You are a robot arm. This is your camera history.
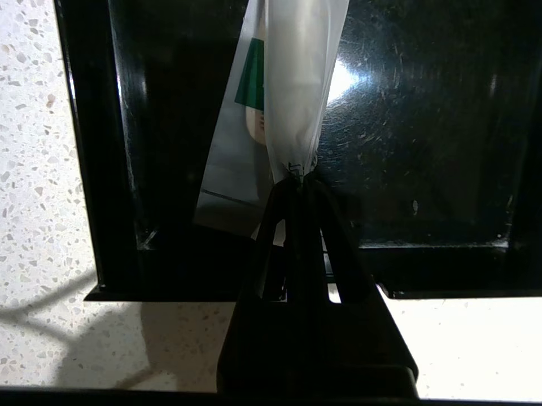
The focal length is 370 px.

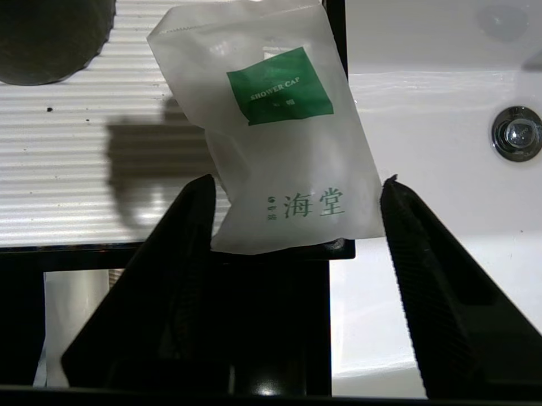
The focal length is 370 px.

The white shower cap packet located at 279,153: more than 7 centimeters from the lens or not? Yes.
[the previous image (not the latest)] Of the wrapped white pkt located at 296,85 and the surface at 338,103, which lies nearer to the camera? The wrapped white pkt located at 296,85.
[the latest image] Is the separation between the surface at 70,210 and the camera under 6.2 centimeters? No.
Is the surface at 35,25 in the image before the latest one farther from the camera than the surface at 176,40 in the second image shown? Yes.
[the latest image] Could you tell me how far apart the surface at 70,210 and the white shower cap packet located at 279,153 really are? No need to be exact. 8 centimeters.
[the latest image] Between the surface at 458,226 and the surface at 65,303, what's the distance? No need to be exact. 34 centimeters.
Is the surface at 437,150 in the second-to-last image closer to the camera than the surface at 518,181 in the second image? Yes.
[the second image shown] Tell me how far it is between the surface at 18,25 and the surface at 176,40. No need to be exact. 5 centimeters.
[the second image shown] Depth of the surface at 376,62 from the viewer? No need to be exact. 33 centimeters.
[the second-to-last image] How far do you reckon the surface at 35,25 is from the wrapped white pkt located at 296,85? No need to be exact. 13 centimeters.
